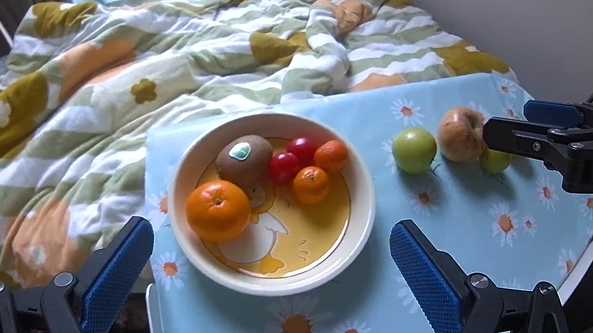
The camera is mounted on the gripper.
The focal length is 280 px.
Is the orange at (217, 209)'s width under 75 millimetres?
Yes
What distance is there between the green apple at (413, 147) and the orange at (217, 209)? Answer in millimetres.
214
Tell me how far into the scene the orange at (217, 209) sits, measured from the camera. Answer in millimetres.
231
